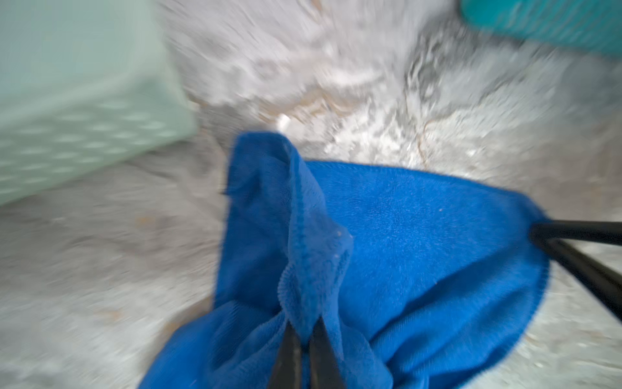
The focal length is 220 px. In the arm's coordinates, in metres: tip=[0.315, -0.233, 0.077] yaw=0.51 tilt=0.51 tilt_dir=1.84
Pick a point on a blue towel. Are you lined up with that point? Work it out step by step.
Blue towel: pixel (400, 253)
Spot straight below the gripper: (290, 277)
Gap right in the picture ≈ 0.086 m
Gap up in the picture ≈ 0.014 m
Picture right, in the arm's axes = (cos(yaw), sin(yaw)) = (cos(0.51), sin(0.51)) = (0.873, 0.488)
Picture up, in the arm's axes = (-sin(yaw), cos(yaw)) = (-0.488, 0.873)
Move = gap right · picture right + gap up · picture up = 0.086 · (0.873, 0.488) + 0.014 · (-0.488, 0.873) = (0.068, 0.054) m
Goal = tip + move = (0.315, -0.233) + (0.068, 0.054) = (0.383, -0.179) m
Length of the move = √(0.068² + 0.054²) = 0.087 m
Lined up (within 0.02 m)? 0.087 ≥ 0.02, so no
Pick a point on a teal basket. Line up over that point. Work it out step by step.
Teal basket: pixel (547, 23)
Spot straight below the gripper: (290, 277)
Gap right in the picture ≈ 0.194 m
Gap up in the picture ≈ 0.178 m
Picture right, in the arm's axes = (cos(yaw), sin(yaw)) = (cos(0.51), sin(0.51)) = (0.873, 0.488)
Picture up, in the arm's axes = (-sin(yaw), cos(yaw)) = (-0.488, 0.873)
Move = gap right · picture right + gap up · picture up = 0.194 · (0.873, 0.488) + 0.178 · (-0.488, 0.873) = (0.082, 0.250) m
Goal = tip + move = (0.315, -0.233) + (0.082, 0.250) = (0.397, 0.017) m
Length of the move = √(0.082² + 0.250²) = 0.263 m
Lined up before moving (within 0.02 m)? 0.263 ≥ 0.02, so no
